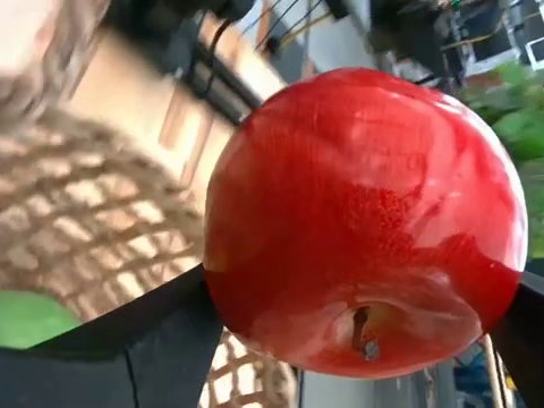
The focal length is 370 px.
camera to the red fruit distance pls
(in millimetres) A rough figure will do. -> 70 mm
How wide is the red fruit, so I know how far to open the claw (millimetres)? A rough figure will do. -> 70 mm
